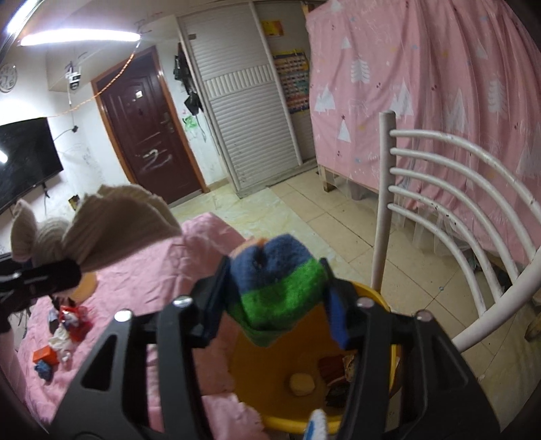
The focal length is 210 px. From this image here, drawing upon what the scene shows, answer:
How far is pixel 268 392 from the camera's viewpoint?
0.273 metres

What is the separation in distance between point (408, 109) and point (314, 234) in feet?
3.192

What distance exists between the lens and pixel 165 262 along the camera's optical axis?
24.0 centimetres

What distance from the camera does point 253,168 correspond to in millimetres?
2055

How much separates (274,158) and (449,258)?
1.783 m

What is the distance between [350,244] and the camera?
3.947 ft

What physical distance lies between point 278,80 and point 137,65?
5.682 ft

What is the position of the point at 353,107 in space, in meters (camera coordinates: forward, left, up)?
(1.087, -0.482, 0.642)

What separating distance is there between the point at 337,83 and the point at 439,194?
913 millimetres

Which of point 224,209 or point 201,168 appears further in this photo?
point 201,168

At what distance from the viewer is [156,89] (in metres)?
1.831

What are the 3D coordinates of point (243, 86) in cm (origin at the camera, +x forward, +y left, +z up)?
(165.6, 28.1, 117.5)

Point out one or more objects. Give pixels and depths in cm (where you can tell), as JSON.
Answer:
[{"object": "blue-and-green knit sock", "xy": [274, 291], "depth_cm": 9.0}, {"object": "yellow bin", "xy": [280, 366]}, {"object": "white slatted chair", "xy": [448, 184], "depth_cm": 21.3}, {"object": "orange box", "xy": [43, 355]}]

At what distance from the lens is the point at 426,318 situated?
59 millimetres

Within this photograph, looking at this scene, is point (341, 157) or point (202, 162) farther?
point (202, 162)

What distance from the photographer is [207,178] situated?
2542 mm

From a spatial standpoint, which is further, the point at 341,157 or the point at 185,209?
the point at 185,209

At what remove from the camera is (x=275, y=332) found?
0.284ft
